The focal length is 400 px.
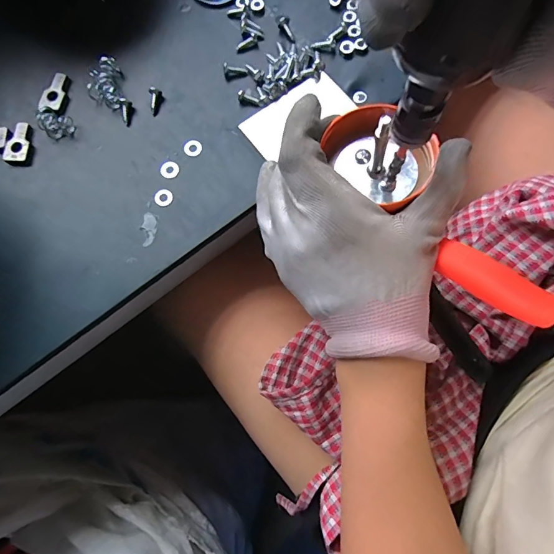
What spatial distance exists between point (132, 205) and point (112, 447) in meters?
0.34

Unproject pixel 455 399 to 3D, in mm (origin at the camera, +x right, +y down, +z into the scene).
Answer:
(124, 85, 279)

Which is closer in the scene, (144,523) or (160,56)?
(160,56)

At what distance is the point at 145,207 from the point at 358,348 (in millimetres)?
171

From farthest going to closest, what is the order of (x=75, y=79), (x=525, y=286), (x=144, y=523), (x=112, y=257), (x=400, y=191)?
(x=144, y=523)
(x=75, y=79)
(x=112, y=257)
(x=400, y=191)
(x=525, y=286)

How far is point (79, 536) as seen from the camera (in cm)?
40.0

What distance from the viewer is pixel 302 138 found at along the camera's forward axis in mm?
195

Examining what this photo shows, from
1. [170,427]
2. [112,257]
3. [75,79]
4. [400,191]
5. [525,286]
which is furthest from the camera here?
[170,427]

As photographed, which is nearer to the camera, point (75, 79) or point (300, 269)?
point (300, 269)

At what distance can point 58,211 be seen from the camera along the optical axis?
0.28 metres

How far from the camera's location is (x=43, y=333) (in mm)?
262

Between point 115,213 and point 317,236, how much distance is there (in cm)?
15.5

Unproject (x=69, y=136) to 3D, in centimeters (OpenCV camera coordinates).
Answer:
(-15.2, -10.3, 29.3)

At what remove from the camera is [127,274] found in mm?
265

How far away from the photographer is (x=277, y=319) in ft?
1.03

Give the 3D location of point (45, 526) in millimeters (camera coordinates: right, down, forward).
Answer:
(-235, 252, 405)

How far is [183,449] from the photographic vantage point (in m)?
0.64

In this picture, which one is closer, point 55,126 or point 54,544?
point 55,126

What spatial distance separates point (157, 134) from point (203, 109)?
0.04m

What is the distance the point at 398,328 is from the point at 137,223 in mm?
183

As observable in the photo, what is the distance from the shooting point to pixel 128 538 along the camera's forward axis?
395 millimetres

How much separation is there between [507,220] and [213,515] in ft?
1.56

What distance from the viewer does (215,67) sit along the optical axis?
0.982 feet
